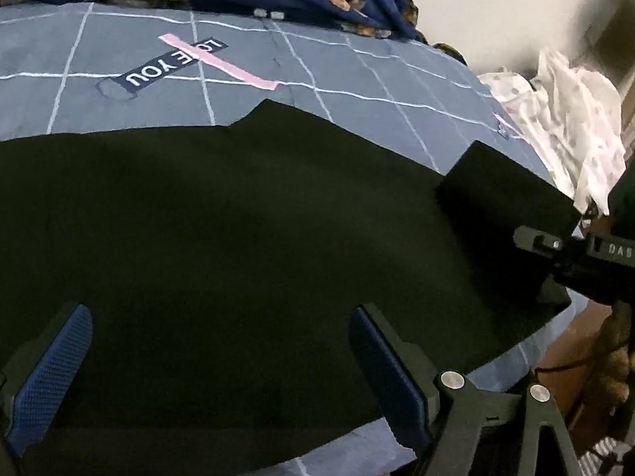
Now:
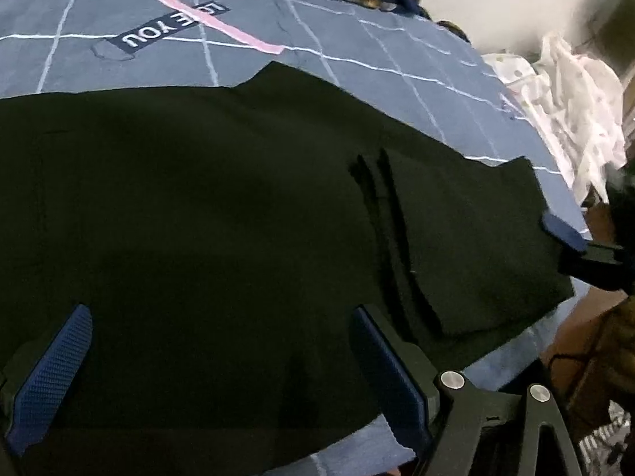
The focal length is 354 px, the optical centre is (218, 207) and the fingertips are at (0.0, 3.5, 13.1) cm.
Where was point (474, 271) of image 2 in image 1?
[461, 291]
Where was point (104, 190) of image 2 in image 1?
[110, 224]
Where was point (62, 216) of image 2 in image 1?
[71, 247]
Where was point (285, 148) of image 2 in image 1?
[275, 184]
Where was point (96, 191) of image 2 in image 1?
[102, 225]
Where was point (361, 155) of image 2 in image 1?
[348, 187]
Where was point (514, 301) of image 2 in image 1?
[506, 315]
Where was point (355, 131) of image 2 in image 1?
[345, 163]
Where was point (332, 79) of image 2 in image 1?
[324, 112]
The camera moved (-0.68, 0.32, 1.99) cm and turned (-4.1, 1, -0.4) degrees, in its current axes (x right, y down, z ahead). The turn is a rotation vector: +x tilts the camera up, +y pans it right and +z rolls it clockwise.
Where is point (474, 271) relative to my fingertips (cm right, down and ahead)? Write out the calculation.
Match in image 1: (461, 291)
Lens distortion: too large to triangulate
Estimated depth ≈ 20.2 cm
Right of the camera ≈ 18.3 cm
Down from the camera ≈ 4.6 cm
From the fingertips = (right, down, depth) − fingertips = (18.3, 4.6, 20.2) − (0.0, 3.5, 13.1) = (18.3, 1.1, 7.1) cm
Between the fingers? no
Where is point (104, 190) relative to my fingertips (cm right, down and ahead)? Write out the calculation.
Match in image 1: (110, 224)
Lens distortion: small
With the camera's turn undone = (110, 224) rotated by (4.1, -1, 0.4) degrees = (103, 198)
Parallax in y = 198 − 190 = 8 px, too small to triangulate
Estimated depth ≈ 14.8 cm
Right of the camera = (x − centre x) × depth / focal length = (104 − 218) × 14.8 / 354 = -4.8 cm
Down from the camera = (y − centre y) × depth / focal length = (190 − 207) × 14.8 / 354 = -0.7 cm
From the fingertips = (right, down, depth) − fingertips = (-4.8, -0.7, 14.8) − (0.0, 3.5, 13.1) = (-4.8, -4.2, 1.7) cm
Between the fingers? no
